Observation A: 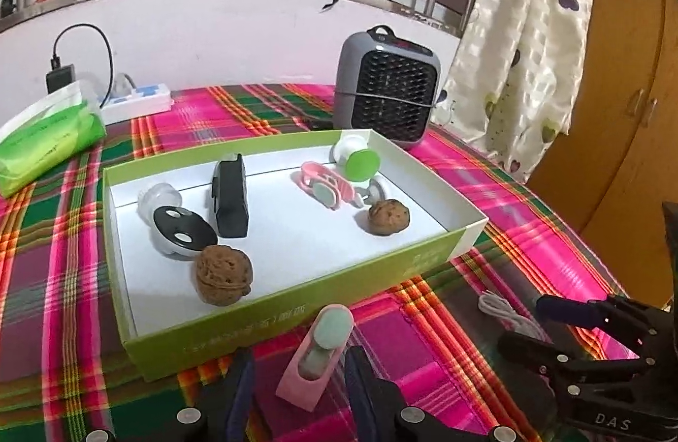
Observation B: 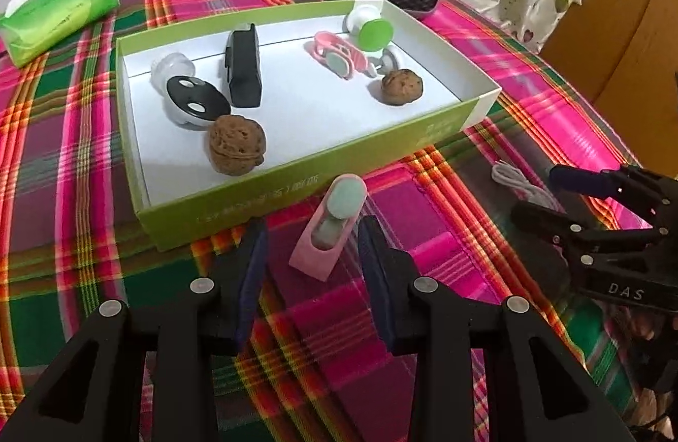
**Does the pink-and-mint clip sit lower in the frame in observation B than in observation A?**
No.

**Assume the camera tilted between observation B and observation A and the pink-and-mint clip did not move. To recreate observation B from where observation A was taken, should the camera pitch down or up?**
Down.

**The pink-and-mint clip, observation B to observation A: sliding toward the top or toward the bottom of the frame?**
Toward the bottom.

